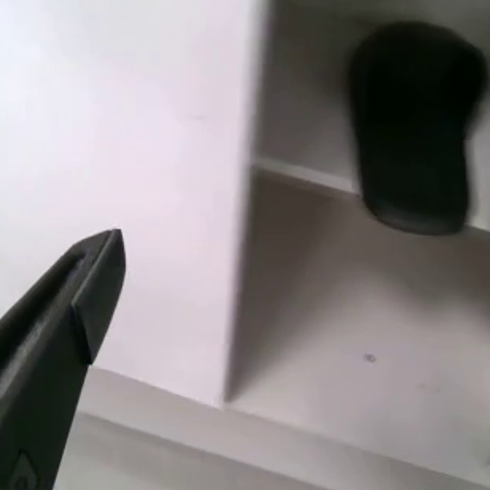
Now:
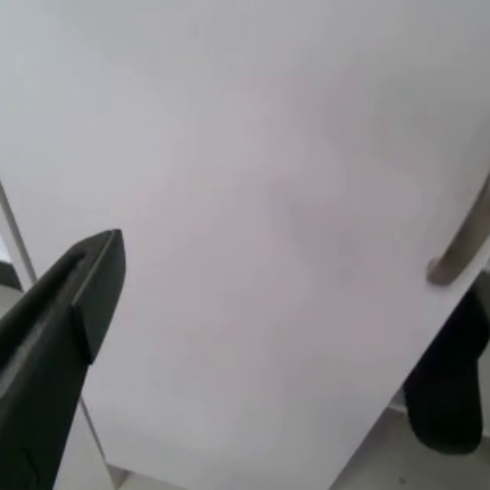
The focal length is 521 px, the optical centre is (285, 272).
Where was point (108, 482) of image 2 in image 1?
hidden
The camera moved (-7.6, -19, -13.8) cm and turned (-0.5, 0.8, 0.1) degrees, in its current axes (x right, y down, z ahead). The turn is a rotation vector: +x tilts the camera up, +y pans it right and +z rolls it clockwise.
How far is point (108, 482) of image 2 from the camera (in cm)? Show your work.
Same point in image 1: hidden, so can't triangulate
Depth by eye ≈ 77.2 cm
